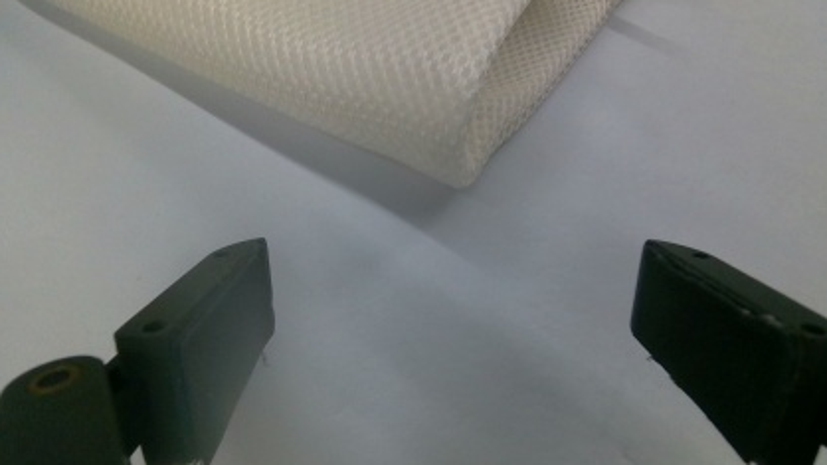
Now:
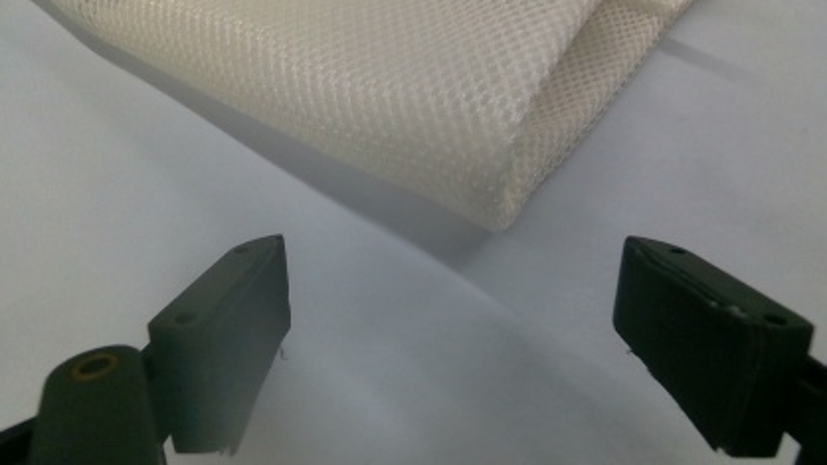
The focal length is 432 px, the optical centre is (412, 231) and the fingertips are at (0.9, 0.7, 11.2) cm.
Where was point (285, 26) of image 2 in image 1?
out of view
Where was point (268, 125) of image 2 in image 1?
[233, 90]
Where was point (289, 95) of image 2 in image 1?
[254, 57]
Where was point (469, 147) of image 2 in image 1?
[431, 102]
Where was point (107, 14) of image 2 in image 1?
out of view
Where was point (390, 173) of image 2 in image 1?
[356, 132]
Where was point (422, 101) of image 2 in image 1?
[386, 61]
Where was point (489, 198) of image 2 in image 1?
[451, 152]
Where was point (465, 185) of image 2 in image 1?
[428, 139]
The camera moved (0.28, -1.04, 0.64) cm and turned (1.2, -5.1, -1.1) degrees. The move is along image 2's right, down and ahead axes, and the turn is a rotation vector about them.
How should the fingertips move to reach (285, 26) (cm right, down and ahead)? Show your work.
Match in image 1: out of view, so can't triangulate
Estimated depth ≈ 15.2 cm
Right of the camera = (x − centre x) × depth / focal length = (285 − 412) × 15.2 / 432 = -4.5 cm
Down from the camera = (y − centre y) × depth / focal length = (26 − 231) × 15.2 / 432 = -7.2 cm
From the fingertips = (right, down, depth) − fingertips = (-4.5, -7.2, 15.2) − (0.9, 0.7, 11.2) = (-5.4, -7.9, 4.0) cm
Is that point where the fingertips would close? no
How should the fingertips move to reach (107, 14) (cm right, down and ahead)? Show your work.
Match in image 1: out of view, so can't triangulate
Estimated depth ≈ 17.7 cm
Right of the camera ≈ -12.6 cm
Down from the camera ≈ -9.0 cm
From the fingertips = (right, down, depth) − fingertips = (-12.6, -9.0, 17.7) − (0.9, 0.7, 11.2) = (-13.5, -9.7, 6.5) cm
Is that point where the fingertips would close? no
